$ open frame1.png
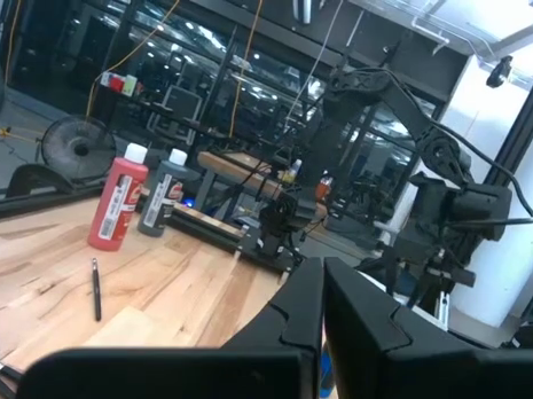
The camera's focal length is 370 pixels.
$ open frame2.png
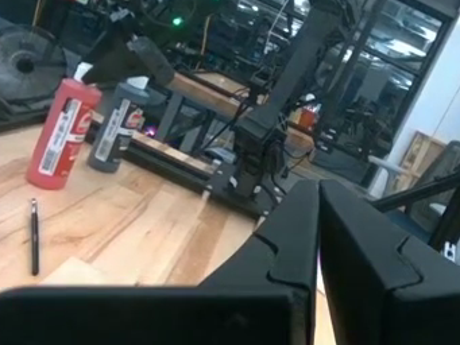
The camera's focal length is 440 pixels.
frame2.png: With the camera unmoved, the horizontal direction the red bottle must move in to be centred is right.
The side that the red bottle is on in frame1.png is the left.
